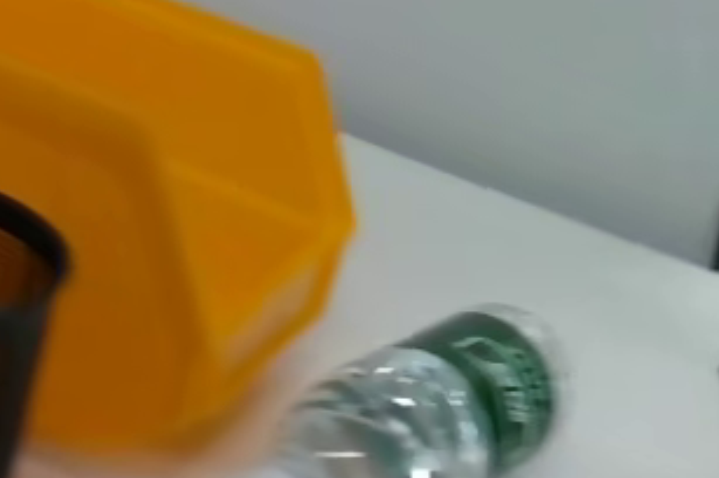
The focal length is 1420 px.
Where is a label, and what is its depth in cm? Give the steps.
Position in the image: (511, 376)
Opposite edges: (451, 320), (543, 441)
Size in pixels = √((543 - 451)² + (441 - 320)²) = 152 px
Physical size ≈ 5.2 cm
Distance = focal length × physical size / size in pixels = 1420 × 5.2 / 152 = 48.6 cm
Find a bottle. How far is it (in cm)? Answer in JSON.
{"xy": [406, 439], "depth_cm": 42.8}
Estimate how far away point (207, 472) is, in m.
0.471
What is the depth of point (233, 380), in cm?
46.3
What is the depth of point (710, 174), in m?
0.867
